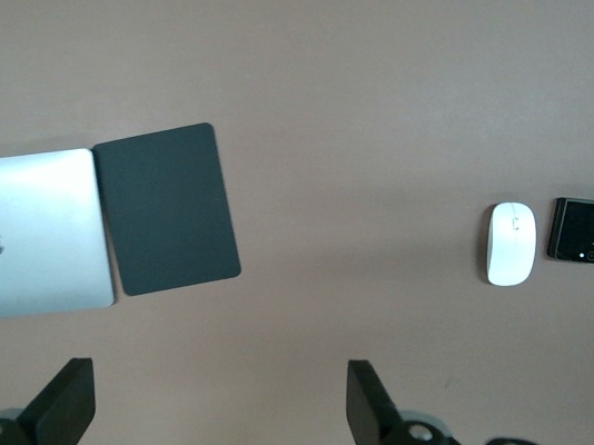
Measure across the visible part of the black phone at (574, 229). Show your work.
Actual size ≈ 8.2 cm
Endpoints: (573, 260), (576, 199)
Apparent size = √((576 - 573)² + (260 - 199)²) = 61 px
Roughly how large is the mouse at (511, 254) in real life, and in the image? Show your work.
Actual size ≈ 11.1 cm
Endpoints: (511, 203), (511, 285)
Apparent size = 285 - 203 = 82 px
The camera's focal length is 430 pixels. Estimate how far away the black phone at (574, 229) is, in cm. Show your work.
Depth = focal length · actual size / apparent size = 430 · 8.2 / 61 = 57.8 cm
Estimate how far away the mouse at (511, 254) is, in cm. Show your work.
Depth = focal length · actual size / apparent size = 430 · 11.1 / 82 = 58.2 cm
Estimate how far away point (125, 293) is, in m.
0.585
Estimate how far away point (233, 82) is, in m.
0.553
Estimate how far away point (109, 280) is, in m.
0.576
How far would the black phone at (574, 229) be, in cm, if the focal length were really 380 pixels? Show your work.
Depth = focal length · actual size / apparent size = 380 · 8.2 / 61 = 51.1 cm
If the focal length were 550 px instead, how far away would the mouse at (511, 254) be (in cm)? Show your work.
Depth = focal length · actual size / apparent size = 550 · 11.1 / 82 = 74.5 cm
